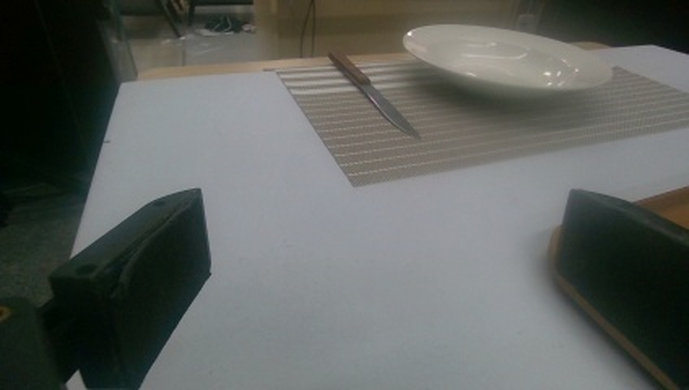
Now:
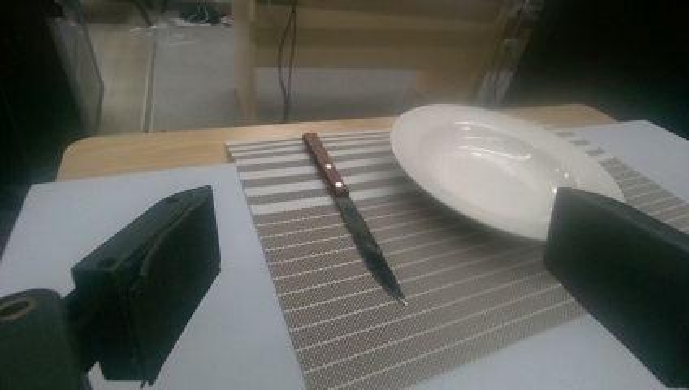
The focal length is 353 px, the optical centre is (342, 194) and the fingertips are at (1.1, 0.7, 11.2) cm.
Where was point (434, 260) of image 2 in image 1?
[443, 118]
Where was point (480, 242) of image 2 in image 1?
[483, 110]
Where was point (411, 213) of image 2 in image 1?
[424, 95]
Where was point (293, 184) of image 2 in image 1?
[324, 80]
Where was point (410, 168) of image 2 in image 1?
[422, 56]
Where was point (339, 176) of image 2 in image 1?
[361, 72]
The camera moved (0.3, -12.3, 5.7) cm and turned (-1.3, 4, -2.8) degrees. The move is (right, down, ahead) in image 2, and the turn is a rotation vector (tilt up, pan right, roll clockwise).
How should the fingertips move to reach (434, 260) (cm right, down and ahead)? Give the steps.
In image 1: (443, 118)
Lens distortion: small
With the camera's turn undone = (443, 118) rotated by (1.3, -4, 2.8) degrees = (421, 115)
Disparity in y = 115 - 260 = -145 px
Pixels from centre = 115 - 194 = -79 px
Depth = (focal length · move down - pixels from centre · move ahead) / disparity = (353 · (-12.3) - (-79) · 5.7) / (-145) = (-4341.9 - (-450.3)) / (-145) = -3891.6 / (-145) = 26.8 cm
Right of the camera = (x - centre x) · depth / focal length = (434 - 342) · 26.8 / 353 = 7.0 cm
Down from the camera = (y - centre y) · depth / focal length = (260 - 194) · 26.8 / 353 = 5.0 cm
From the fingertips = (right, down, depth) - fingertips = (7.0, 5.0, 26.8) - (1.1, 0.7, 11.2) = (5.9, 4.3, 15.6) cm
Between the fingers? no
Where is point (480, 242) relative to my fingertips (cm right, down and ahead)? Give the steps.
In image 1: (483, 110)
Lens distortion: small
With the camera's turn undone = (483, 110) rotated by (1.3, -4, 2.8) degrees = (460, 110)
Disparity in y = 110 - 242 = -132 px
Pixels from centre = 110 - 194 = -84 px
Depth = (focal length · move down - pixels from centre · move ahead) / disparity = (353 · (-12.3) - (-84) · 5.7) / (-132) = (-4341.9 - (-478.8)) / (-132) = -3863.1 / (-132) = 29.3 cm
Right of the camera = (x - centre x) · depth / focal length = (480 - 342) · 29.3 / 353 = 11.5 cm
Down from the camera = (y - centre y) · depth / focal length = (242 - 194) · 29.3 / 353 = 4.0 cm
From the fingertips = (right, down, depth) - fingertips = (11.5, 4.0, 29.3) - (1.1, 0.7, 11.2) = (10.4, 3.3, 18.1) cm
Between the fingers? no
